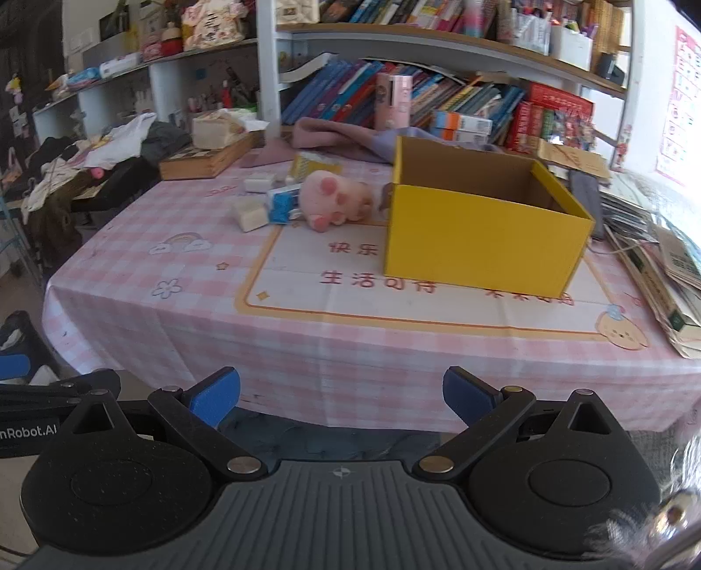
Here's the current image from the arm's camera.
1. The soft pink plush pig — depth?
roughly 43.3 cm
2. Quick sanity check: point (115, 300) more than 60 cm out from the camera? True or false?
false
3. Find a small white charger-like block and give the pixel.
(259, 182)
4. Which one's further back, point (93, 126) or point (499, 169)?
point (93, 126)
